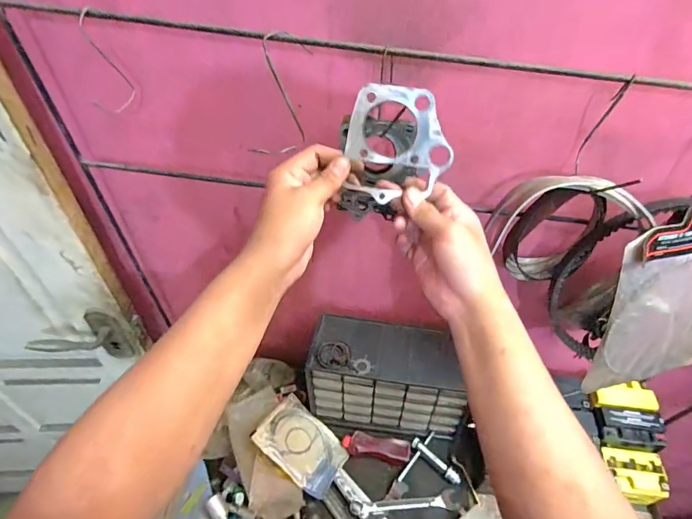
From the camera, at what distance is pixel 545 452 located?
11.55 inches

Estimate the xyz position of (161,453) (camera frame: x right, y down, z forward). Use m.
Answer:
(-0.133, 0.142, 0.308)

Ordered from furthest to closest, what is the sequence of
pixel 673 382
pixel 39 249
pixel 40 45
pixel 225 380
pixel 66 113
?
1. pixel 673 382
2. pixel 39 249
3. pixel 66 113
4. pixel 40 45
5. pixel 225 380

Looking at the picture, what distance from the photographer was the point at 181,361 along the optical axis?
320mm

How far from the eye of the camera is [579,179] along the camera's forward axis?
438 mm

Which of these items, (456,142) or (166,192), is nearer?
(456,142)

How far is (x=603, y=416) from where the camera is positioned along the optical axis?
0.71 m

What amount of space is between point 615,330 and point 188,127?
0.60m

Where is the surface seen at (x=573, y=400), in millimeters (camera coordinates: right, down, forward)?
(449, 276, 749)

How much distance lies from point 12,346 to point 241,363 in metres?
0.83

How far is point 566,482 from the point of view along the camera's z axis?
28.1cm

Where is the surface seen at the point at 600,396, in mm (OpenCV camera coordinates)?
(497, 267, 737)

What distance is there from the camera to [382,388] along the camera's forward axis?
2.373ft

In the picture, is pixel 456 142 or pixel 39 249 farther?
pixel 39 249

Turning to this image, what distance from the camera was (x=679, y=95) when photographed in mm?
423

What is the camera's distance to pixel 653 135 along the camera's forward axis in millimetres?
458

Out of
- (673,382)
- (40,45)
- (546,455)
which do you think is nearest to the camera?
(546,455)

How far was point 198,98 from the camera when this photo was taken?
0.53m

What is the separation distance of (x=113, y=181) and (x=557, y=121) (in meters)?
0.65

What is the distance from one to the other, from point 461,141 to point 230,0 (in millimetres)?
317

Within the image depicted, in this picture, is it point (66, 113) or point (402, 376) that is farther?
point (402, 376)

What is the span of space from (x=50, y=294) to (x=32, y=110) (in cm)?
34.7

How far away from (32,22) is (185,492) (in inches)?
27.61
